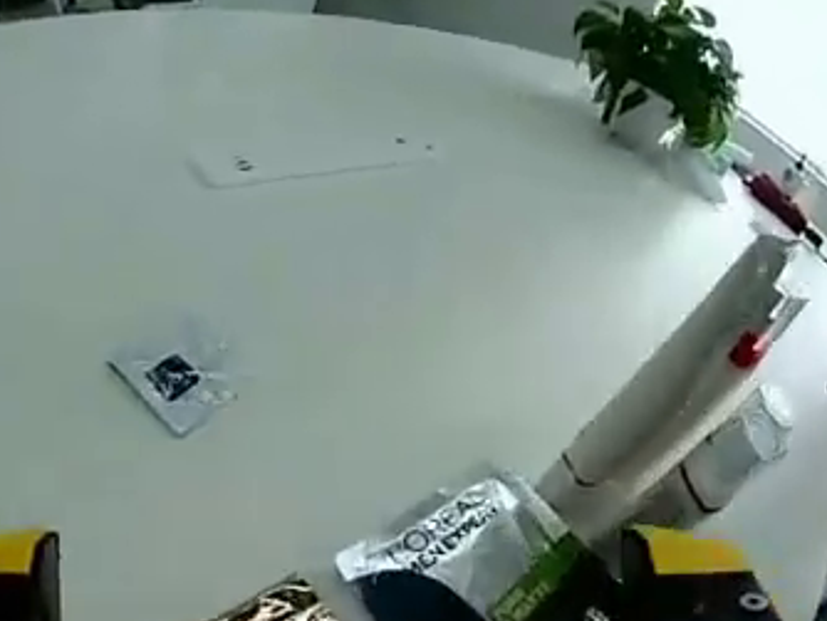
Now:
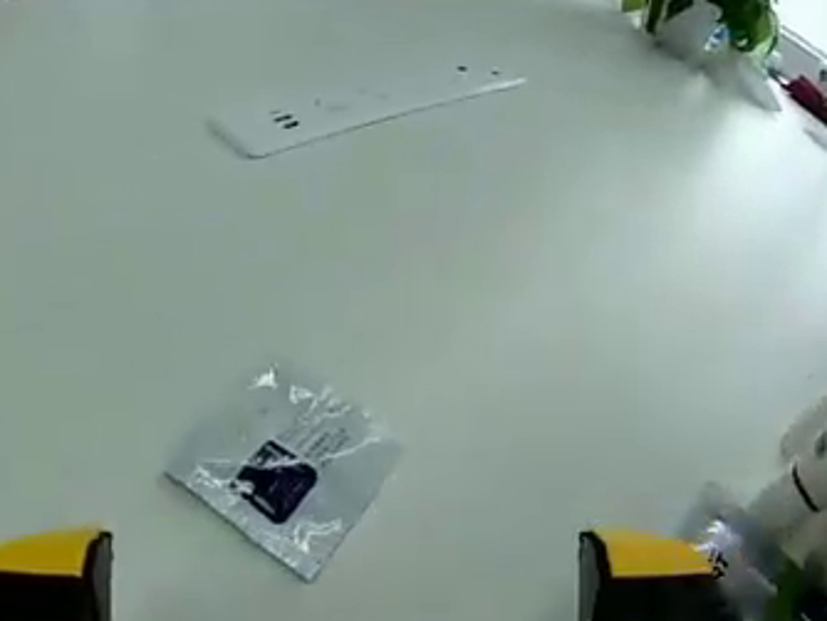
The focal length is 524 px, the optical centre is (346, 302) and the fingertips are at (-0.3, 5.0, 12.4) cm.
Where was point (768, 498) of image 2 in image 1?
[551, 472]
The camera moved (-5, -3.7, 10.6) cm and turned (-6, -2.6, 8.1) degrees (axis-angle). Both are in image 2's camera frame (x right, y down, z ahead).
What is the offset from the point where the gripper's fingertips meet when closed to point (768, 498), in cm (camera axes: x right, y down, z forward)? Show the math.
Same point in image 1: (551, 472)
Lens distortion: too large to triangulate
Estimated depth ≈ 16.1 cm
Right of the camera ≈ 18.5 cm
Down from the camera ≈ 8.6 cm
Offset = (right, down, depth) - fingertips = (18.5, 8.6, 16.1) - (-0.3, 5.0, 12.4) = (18.8, 3.6, 3.7) cm
Between the fingers? no
